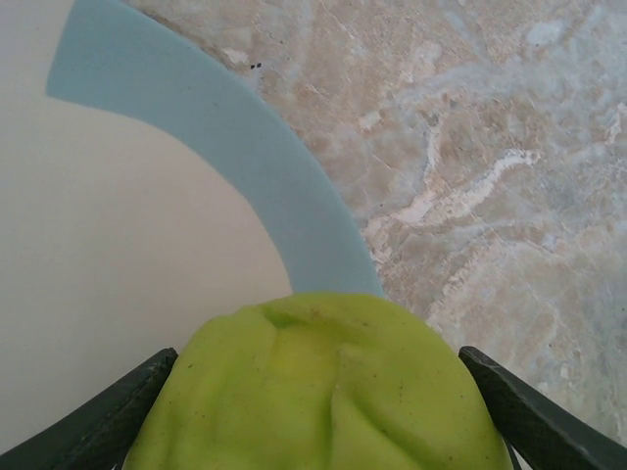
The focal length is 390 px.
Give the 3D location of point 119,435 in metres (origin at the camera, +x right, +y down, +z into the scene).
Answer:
(-0.034, 0.034, 0.066)

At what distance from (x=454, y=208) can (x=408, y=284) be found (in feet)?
0.13

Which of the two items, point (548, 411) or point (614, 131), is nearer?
point (548, 411)

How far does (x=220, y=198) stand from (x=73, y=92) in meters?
0.05

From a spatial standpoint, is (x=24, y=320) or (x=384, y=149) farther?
(x=384, y=149)

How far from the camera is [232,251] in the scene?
0.381 feet

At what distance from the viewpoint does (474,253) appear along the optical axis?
0.16 m

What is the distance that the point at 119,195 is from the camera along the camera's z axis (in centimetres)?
10.5

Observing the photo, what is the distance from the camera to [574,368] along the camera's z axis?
178 millimetres

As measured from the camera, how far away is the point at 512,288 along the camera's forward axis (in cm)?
16.8

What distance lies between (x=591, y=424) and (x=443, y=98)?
16.5 centimetres

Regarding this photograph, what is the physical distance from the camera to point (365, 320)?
0.237 feet

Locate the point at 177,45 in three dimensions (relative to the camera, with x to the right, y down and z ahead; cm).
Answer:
(-4.0, -5.7, 11.3)

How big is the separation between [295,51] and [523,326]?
14.9 cm

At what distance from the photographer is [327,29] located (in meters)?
0.14

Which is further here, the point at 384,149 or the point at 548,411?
the point at 384,149

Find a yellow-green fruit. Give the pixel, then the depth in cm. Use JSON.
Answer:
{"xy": [322, 392], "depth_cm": 6.8}

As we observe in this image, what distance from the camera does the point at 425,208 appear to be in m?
0.15
